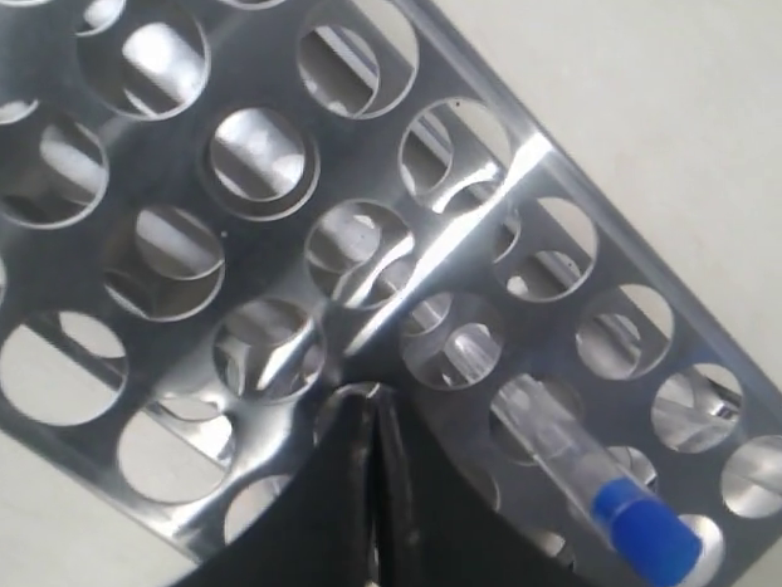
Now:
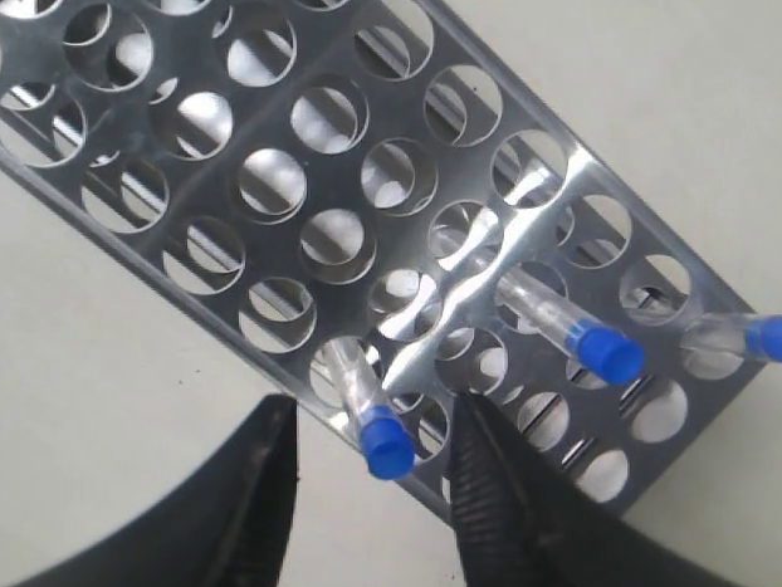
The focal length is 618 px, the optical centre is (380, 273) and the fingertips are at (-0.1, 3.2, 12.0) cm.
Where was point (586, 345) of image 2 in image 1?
[625, 526]
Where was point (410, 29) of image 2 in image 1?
[386, 38]
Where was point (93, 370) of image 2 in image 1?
out of view
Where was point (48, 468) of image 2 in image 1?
out of view
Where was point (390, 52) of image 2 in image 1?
[357, 58]
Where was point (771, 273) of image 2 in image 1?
out of view
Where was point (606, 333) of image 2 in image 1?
[654, 509]
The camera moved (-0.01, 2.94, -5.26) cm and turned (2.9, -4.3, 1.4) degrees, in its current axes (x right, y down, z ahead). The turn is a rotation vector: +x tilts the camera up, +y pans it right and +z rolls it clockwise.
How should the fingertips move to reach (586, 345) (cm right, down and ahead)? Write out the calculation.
Match in image 1: (625, 526)
Lens distortion: small
Corrected for the turn = (625, 526) rotated by (-2.9, 4.3, -1.4) degrees = (694, 566)
Parallax in y = 566 - 345 = 221 px
Pixels from centre = 566 - 273 = 293 px
Depth = (focal length · move down - pixels from centre · move ahead) / parallax = (618 · 2.94 - 293 · (-5.26)) / 221 = (1816.92 - (-1541.18)) / 221 = 3358.1 / 221 = 15.2 cm
Right of the camera = (x - centre x) · depth / focal length = (586 - 380) · 15.2 / 618 = 5.1 cm
Down from the camera = (y - centre y) · depth / focal length = (345 - 273) · 15.2 / 618 = 1.8 cm
From the fingertips = (right, down, depth) - fingertips = (5.1, 1.8, 15.2) - (-0.1, 3.2, 12.0) = (5.2, -1.4, 3.2) cm
Between the fingers? no
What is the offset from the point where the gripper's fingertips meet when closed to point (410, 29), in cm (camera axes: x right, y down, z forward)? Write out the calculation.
Match in image 1: (386, 38)
Lens distortion: small
Corrected for the turn = (386, 38) rotated by (-2.9, 4.3, -1.4) degrees = (427, 72)
Parallax in y = 72 - 29 = 43 px
Pixels from centre = 72 - 273 = -201 px
Depth = (focal length · move down - pixels from centre · move ahead) / parallax = (618 · 2.94 - (-201) · (-5.26)) / 43 = (1816.92 - 1057.26) / 43 = 759.66 / 43 = 17.7 cm
Right of the camera = (x - centre x) · depth / focal length = (410 - 380) · 17.7 / 618 = 0.9 cm
Down from the camera = (y - centre y) · depth / focal length = (29 - 273) · 17.7 / 618 = -7.0 cm
From the fingertips = (right, down, depth) - fingertips = (0.9, -7.0, 17.7) - (-0.1, 3.2, 12.0) = (1.0, -10.2, 5.7) cm
Between the fingers? no
